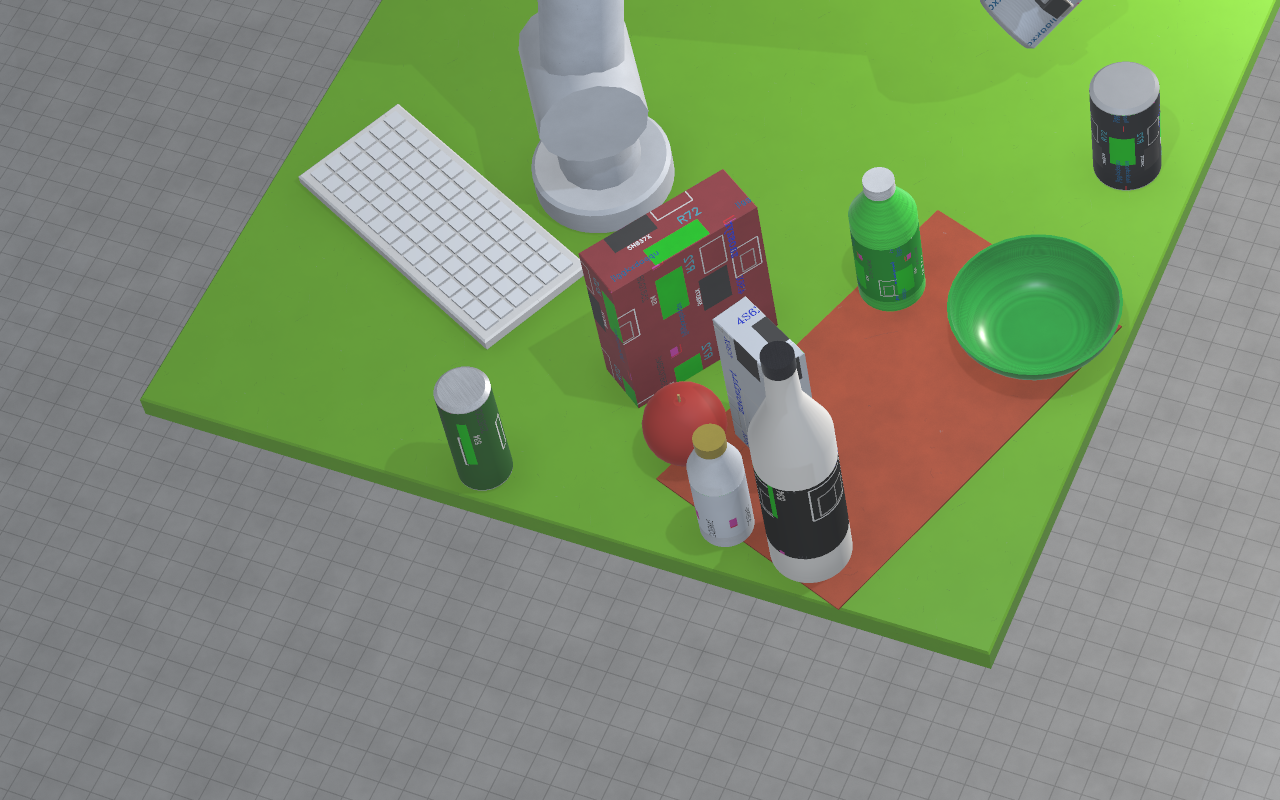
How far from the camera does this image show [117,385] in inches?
184.73

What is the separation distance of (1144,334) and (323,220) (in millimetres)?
1329

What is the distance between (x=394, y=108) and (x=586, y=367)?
1.276 feet

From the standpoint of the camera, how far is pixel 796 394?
307.4 cm

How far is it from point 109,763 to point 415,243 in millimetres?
1095

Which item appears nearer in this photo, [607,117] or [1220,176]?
[607,117]

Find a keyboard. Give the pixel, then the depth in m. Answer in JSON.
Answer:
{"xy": [443, 225], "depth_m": 3.547}

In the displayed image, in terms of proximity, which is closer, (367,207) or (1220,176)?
(367,207)

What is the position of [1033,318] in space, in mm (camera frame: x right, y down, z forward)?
(372, -77, 3398)

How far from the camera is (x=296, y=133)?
4903 mm

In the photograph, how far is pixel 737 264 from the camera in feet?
10.948

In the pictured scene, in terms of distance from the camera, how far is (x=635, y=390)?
3383mm

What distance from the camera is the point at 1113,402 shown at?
446.4cm

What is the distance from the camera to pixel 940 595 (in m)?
3.241

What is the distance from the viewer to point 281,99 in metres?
4.942

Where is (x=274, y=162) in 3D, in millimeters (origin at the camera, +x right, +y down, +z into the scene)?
(-496, -322, 4878)

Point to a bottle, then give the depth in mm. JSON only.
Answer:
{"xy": [719, 488], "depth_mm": 3223}

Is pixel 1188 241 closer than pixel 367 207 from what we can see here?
No

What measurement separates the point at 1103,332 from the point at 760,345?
1.193 ft
